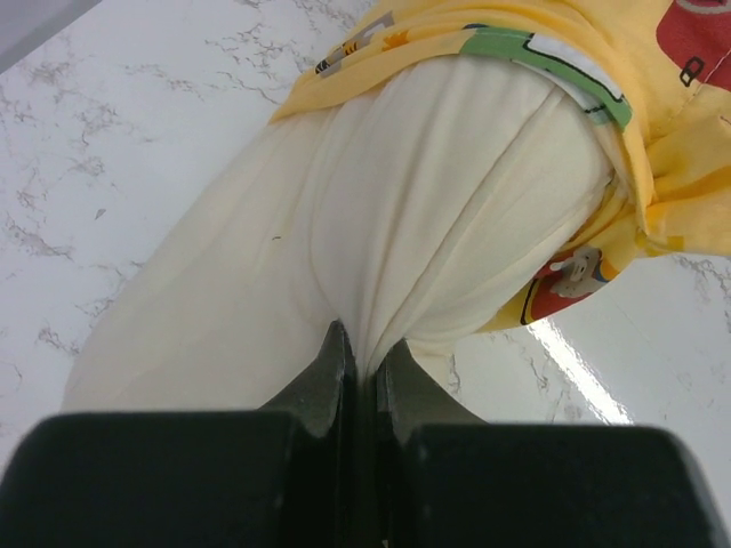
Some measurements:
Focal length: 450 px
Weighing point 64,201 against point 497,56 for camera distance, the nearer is point 497,56.
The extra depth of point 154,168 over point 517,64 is twenty-seven centimetres.
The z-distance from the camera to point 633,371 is thirty-four centimetres.
